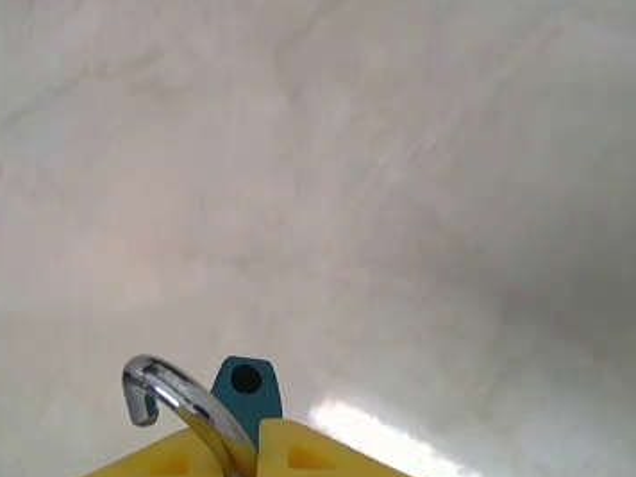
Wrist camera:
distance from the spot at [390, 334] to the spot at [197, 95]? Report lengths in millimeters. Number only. 92
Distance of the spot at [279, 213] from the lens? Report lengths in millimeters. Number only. 185
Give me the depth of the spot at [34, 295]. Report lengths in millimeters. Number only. 257
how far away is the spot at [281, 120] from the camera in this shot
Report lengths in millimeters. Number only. 185
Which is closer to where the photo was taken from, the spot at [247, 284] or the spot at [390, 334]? spot at [390, 334]
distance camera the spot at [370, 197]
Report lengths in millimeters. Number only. 168
